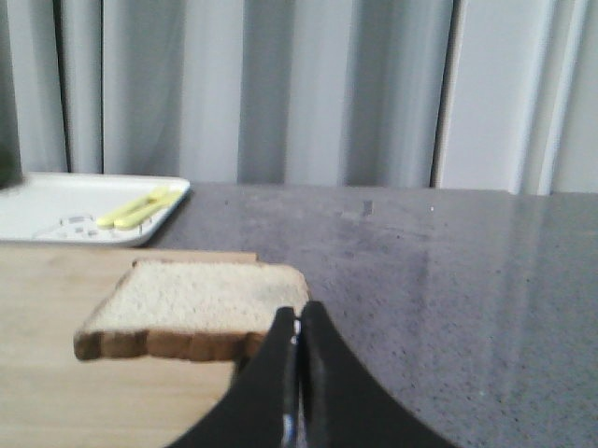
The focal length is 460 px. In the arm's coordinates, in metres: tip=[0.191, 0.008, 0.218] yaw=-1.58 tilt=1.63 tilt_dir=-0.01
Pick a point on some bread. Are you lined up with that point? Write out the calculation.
Bread: pixel (198, 307)
Spot straight below the gripper: below the image
Gap right in the image ≈ -0.069 m
Gap up in the image ≈ 0.167 m
Image right, in the arm's axes = (cos(yaw), sin(yaw)) = (cos(-1.58), sin(-1.58)) = (-0.009, -1.000)
Image up, in the arm's axes = (-sin(yaw), cos(yaw)) = (1.000, -0.009)
Move = gap right × image right + gap up × image up = -0.069 × (-0.009, -1.000) + 0.167 × (1.000, -0.009) = (0.168, 0.067) m
Target = tip + move = (0.191, 0.008) + (0.168, 0.067) = (0.359, 0.075) m
Distance to move = √(0.168² + 0.067²) = 0.181 m
Lined up (within 0.02 m)? 0.181 ≥ 0.02, so no
